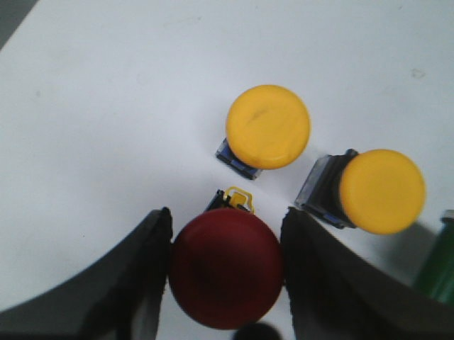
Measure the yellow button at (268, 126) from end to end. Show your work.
Real span ≈ 3.8 cm
Opposite edges: (268, 85), (268, 168)
Span in the image = 168 - 85 = 83 px
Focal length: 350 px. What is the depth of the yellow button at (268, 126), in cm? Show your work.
Distance from the camera = focal length × real span / span in the image = 350 × 3.8 / 83 = 16.0 cm
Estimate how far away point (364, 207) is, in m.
0.154
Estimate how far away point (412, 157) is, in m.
0.237
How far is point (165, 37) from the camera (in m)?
0.234
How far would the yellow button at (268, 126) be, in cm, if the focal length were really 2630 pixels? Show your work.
Distance from the camera = focal length × real span / span in the image = 2630 × 3.8 / 83 = 120.4 cm
